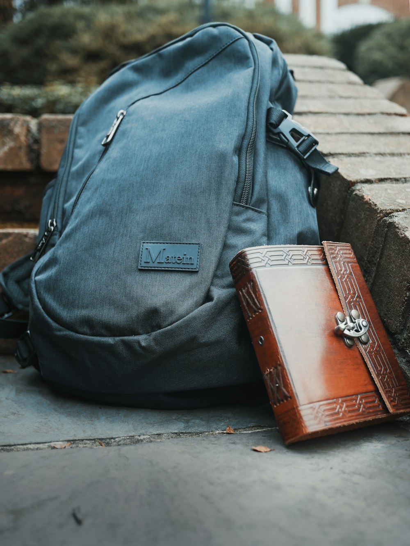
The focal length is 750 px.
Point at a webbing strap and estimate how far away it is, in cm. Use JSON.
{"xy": [296, 140], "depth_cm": 89.7}
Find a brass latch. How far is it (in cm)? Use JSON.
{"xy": [352, 327], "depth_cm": 73.0}
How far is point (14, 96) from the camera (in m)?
1.338
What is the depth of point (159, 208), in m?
0.783
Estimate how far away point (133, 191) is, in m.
0.800
